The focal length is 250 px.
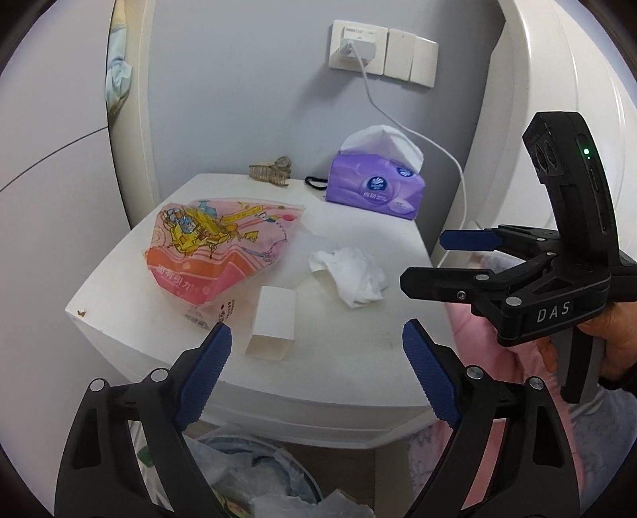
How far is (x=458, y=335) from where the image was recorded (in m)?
0.23

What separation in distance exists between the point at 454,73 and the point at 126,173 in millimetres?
616

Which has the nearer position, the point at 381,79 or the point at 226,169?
the point at 381,79

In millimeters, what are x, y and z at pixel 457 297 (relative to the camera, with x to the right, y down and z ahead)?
(69, 18, 105)

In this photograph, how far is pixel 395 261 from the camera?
251 mm

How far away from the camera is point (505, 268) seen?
241 millimetres

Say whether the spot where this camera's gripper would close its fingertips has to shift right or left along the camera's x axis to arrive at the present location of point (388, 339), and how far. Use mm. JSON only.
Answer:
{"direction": "right", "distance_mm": 56}

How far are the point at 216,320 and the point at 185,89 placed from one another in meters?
0.39

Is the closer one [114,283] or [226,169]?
[114,283]

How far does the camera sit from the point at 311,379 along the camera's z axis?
0.15 meters

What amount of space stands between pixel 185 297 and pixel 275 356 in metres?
0.07

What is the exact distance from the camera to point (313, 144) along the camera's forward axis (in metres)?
0.36

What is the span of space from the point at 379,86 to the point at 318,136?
0.13m

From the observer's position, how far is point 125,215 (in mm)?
372

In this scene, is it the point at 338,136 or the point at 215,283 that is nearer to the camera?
the point at 215,283

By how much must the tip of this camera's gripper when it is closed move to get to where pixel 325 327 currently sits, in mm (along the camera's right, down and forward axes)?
(7, 16, 50)

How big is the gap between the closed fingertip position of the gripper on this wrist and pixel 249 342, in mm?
45

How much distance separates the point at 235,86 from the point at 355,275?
0.34 meters

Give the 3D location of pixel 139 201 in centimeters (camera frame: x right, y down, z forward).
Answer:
(-36.1, -12.1, 39.8)

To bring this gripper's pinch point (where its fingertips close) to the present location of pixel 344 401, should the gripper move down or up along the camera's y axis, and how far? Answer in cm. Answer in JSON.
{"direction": "down", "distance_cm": 5.5}

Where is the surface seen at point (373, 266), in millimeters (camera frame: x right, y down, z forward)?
(55, 5, 230)

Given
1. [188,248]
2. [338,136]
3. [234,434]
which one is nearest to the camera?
[188,248]

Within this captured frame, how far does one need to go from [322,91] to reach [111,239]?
1.466 feet

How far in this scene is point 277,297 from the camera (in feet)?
0.52

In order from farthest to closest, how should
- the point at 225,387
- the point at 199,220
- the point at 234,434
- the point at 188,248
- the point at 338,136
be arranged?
the point at 338,136
the point at 234,434
the point at 199,220
the point at 188,248
the point at 225,387

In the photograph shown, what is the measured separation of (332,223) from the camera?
296 mm

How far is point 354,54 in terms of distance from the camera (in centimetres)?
22.5
